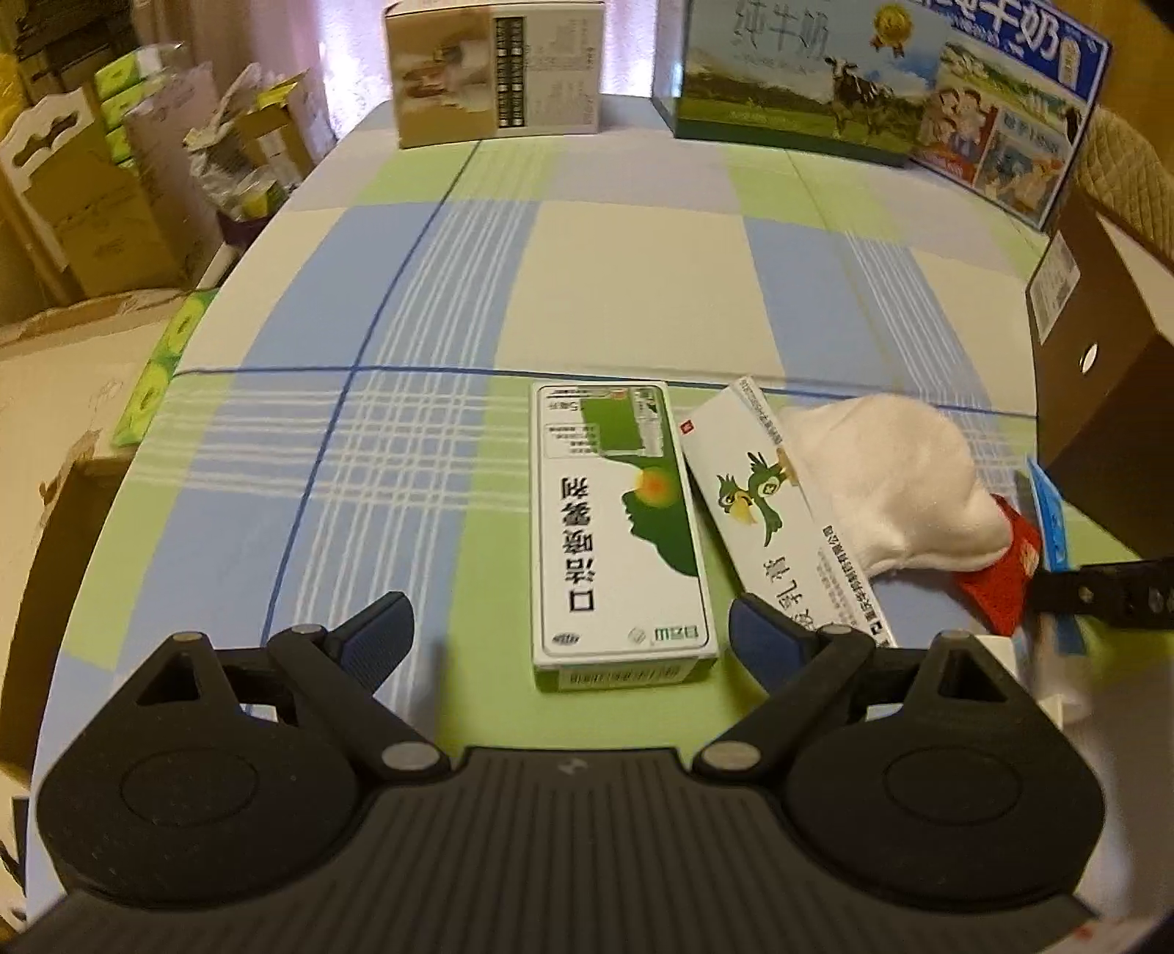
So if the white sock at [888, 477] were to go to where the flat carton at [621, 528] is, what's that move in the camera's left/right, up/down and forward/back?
10.5 cm left; 1.6 cm down; 0.7 cm back
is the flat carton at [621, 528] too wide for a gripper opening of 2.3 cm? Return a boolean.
true
